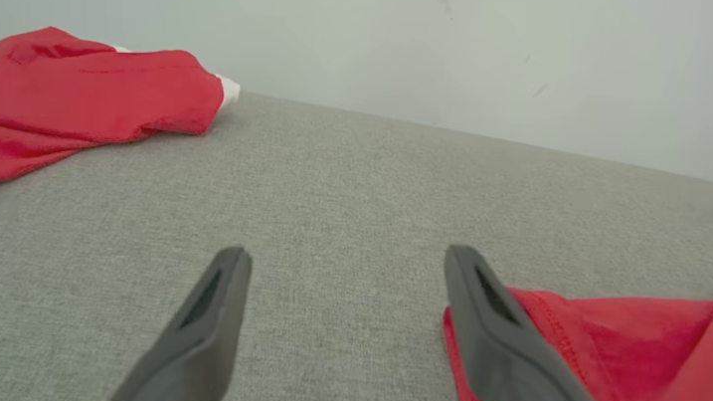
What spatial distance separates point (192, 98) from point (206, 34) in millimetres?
317

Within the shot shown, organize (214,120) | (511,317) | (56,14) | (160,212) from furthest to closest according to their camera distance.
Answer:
(56,14), (214,120), (160,212), (511,317)

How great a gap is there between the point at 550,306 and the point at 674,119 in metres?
0.62

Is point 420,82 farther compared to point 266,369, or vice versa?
point 420,82

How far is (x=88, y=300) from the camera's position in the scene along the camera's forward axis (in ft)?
0.65

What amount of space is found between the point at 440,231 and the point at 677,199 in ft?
0.73

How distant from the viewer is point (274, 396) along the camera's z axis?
185 mm

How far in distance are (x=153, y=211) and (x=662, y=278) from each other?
0.29 metres

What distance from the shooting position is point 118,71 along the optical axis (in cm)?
31.4

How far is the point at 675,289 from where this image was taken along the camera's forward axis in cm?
28.3

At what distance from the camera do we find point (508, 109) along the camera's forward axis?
0.67 meters

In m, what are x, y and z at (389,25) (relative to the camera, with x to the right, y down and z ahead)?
(0.041, -0.213, 0.590)

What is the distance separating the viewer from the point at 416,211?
29.9 cm

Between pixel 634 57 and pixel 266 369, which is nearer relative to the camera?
pixel 266 369

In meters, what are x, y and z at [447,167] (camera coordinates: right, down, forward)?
(0.066, -0.024, 0.353)

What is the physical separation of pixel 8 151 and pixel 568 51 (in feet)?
2.00

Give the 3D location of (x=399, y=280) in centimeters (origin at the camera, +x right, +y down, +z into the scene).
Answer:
(2.2, 4.0, 24.8)

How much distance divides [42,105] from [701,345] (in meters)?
0.37

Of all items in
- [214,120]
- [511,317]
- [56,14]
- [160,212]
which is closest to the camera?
[511,317]

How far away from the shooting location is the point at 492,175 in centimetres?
35.5

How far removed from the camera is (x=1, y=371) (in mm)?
168

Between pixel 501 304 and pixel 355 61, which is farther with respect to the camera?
pixel 355 61

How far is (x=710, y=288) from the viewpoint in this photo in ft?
0.95
